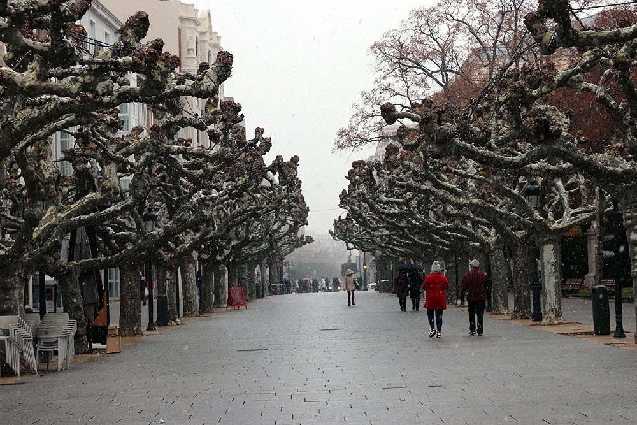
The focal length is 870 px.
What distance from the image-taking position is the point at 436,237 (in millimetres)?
36781

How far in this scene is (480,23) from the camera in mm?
34906

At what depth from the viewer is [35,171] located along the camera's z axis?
1483 cm

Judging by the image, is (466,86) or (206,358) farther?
(466,86)

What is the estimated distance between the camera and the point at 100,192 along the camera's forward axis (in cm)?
1581

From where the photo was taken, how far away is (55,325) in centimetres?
1531

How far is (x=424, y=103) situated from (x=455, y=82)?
20.3 metres

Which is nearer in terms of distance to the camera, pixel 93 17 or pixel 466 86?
pixel 466 86

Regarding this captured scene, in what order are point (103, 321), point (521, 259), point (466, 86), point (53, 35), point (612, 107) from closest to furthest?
point (53, 35) → point (612, 107) → point (103, 321) → point (521, 259) → point (466, 86)

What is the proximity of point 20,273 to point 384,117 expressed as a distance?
23.3 ft

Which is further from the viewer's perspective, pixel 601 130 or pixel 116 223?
pixel 601 130

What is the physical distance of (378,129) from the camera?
39219 mm

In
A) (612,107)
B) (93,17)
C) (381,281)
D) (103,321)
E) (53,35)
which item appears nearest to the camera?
(53,35)

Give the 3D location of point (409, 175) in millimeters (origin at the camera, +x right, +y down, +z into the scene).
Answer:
(3104, -1255, 29500)

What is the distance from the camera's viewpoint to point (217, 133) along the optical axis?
1825cm

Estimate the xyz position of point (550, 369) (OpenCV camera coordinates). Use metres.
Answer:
(3.30, 2.24, 12.39)

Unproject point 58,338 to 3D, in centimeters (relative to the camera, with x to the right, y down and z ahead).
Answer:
(-438, 212, 1466)

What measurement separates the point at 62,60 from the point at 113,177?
635cm

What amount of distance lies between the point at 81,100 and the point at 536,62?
23.0 metres

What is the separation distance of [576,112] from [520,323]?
1362 centimetres

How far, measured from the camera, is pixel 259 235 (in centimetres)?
4419

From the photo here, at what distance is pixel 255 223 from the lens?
59.2 m

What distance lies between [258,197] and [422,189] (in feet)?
45.1
